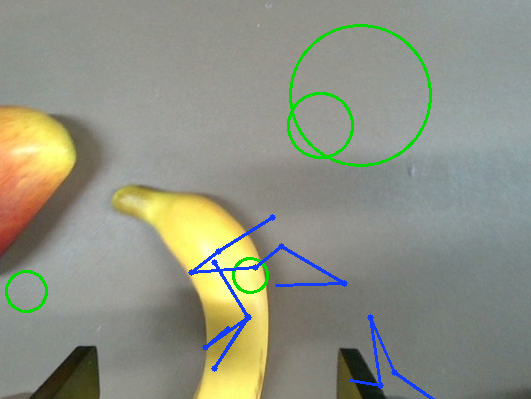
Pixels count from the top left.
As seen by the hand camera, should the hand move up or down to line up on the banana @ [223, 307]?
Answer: Up
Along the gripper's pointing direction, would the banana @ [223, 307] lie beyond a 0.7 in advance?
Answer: Yes
